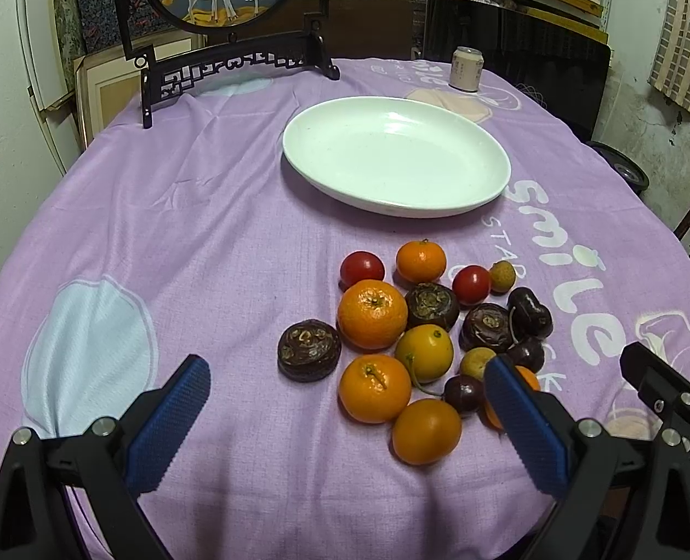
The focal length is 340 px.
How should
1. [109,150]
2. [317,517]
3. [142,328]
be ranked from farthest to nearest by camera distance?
[109,150]
[142,328]
[317,517]

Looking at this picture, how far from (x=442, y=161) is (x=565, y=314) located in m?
0.227

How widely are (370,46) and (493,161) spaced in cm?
107.7

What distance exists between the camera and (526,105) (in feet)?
1.778

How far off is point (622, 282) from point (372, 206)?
27.1 centimetres

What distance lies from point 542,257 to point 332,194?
20.8 centimetres

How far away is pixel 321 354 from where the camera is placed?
7.76 inches

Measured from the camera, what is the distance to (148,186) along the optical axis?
33.4 cm

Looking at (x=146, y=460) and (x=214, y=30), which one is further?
(x=214, y=30)

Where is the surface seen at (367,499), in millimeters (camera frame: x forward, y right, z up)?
(152, 12, -118)

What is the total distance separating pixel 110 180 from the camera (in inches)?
13.62

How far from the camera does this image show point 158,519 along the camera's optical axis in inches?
5.19

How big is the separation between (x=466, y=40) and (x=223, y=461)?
4.748ft

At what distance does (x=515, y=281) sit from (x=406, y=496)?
0.195 m

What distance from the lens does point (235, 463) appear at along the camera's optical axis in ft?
0.533

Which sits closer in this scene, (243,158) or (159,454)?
(159,454)

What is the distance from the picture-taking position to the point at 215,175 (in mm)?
340

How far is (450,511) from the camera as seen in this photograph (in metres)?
0.146

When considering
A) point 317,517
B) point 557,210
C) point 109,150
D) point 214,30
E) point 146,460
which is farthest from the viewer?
point 214,30

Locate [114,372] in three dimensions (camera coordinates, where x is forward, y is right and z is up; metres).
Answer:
(0.189, -0.161, -0.067)

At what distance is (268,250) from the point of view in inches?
10.84

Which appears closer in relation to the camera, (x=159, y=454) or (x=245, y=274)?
(x=159, y=454)

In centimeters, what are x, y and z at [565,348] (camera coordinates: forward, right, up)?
(22.0, 17.3, -5.6)
